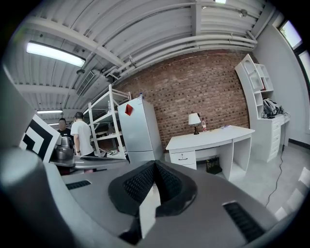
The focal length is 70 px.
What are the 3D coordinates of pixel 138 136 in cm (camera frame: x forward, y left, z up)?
(110.1, 26.2, -18.1)

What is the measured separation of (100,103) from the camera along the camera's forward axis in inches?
58.71

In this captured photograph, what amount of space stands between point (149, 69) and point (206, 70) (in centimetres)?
131.3

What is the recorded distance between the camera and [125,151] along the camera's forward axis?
1388mm

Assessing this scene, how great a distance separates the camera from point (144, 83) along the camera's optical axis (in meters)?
1.634

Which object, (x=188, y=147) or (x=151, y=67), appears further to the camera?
(x=151, y=67)

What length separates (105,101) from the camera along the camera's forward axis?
4.758ft

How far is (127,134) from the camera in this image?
3.838ft

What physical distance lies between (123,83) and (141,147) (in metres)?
1.839

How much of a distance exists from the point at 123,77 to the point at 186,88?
5.547ft

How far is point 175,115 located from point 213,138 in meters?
0.847

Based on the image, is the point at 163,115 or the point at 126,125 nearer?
the point at 126,125

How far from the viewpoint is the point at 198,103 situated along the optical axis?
4.261 ft

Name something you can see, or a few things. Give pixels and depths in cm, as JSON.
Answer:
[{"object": "top drawer", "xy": [182, 156], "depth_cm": 83.8}]

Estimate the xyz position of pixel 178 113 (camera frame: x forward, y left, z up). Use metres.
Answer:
(1.441, -0.483, 0.235)

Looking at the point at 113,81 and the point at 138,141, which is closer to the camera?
the point at 138,141

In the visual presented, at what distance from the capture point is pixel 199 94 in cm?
127.3

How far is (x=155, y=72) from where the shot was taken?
1521mm
